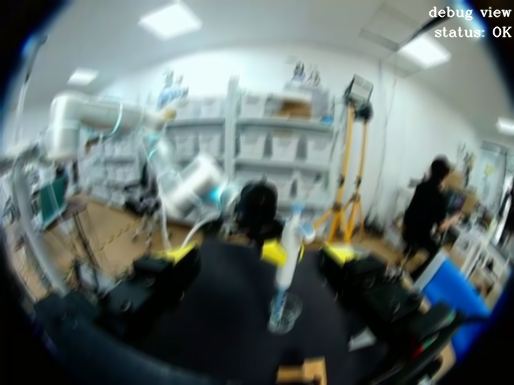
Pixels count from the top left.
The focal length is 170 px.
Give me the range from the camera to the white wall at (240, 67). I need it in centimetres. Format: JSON {"result_cm": 189}
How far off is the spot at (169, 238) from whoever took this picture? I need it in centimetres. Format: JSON {"result_cm": 175}
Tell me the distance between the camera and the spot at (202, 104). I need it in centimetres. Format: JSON {"result_cm": 164}
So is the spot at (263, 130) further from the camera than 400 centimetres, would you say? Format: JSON {"result": false}
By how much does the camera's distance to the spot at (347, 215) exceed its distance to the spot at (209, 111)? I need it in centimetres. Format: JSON {"result_cm": 48}
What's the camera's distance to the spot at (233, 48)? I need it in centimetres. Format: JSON {"result_cm": 181}
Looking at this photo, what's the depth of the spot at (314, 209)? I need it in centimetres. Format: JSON {"result_cm": 208}
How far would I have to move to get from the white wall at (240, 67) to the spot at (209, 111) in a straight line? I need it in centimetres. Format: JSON {"result_cm": 88}
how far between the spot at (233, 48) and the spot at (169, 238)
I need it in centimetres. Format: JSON {"result_cm": 269}
